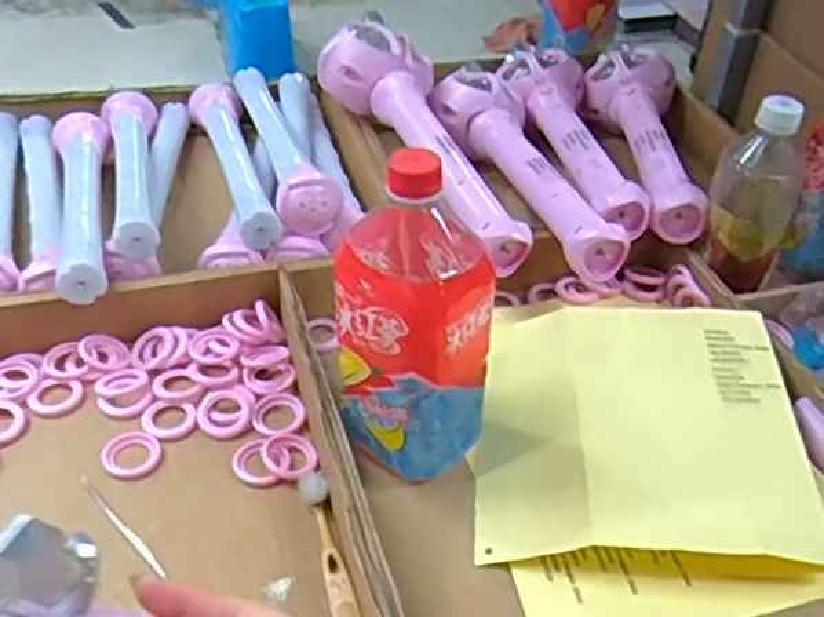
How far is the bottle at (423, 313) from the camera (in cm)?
52.8
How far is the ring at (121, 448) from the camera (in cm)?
56.7
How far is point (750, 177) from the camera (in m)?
0.648
